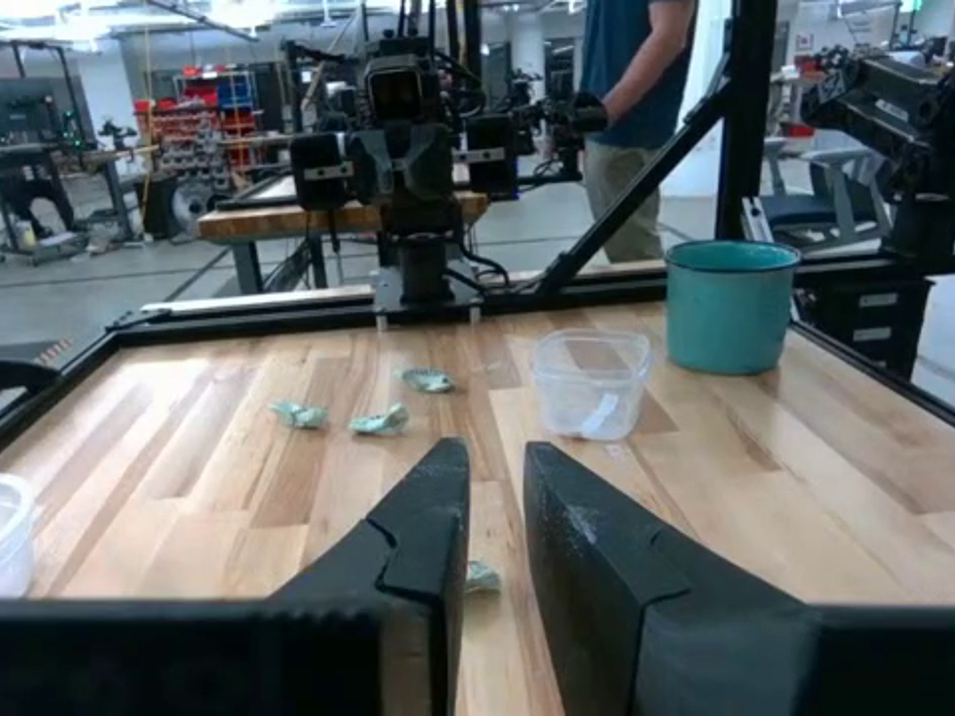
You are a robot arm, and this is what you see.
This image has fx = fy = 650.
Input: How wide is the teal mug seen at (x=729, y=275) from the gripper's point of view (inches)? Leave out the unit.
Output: 3.8
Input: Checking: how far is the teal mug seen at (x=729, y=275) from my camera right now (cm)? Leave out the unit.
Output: 51.9
